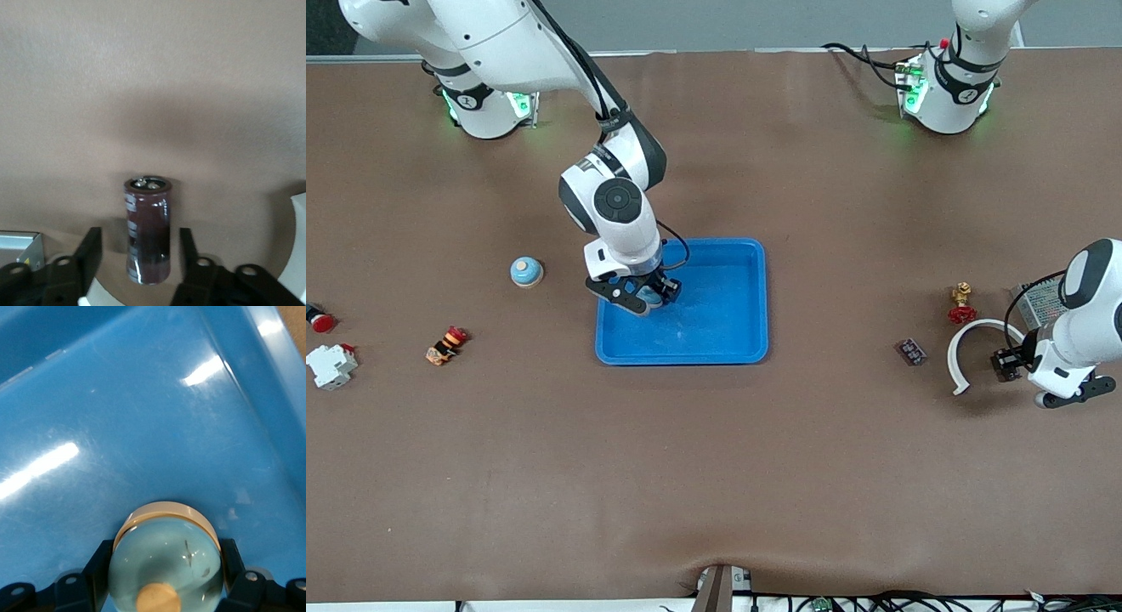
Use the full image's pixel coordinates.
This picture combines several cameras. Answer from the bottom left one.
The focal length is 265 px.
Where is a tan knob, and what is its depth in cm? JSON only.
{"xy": [158, 601], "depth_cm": 11.1}
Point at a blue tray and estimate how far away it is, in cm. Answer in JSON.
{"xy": [286, 439], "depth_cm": 13.6}
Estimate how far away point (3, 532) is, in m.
0.158
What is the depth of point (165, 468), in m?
0.153
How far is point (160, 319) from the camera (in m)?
0.144
